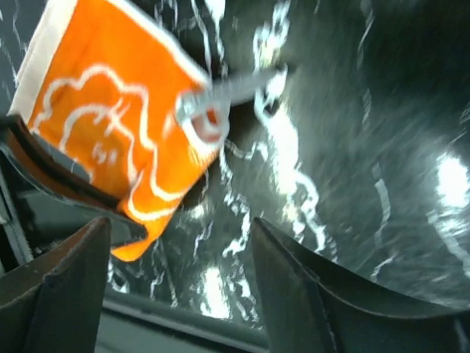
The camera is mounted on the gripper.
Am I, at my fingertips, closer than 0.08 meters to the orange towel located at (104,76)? No
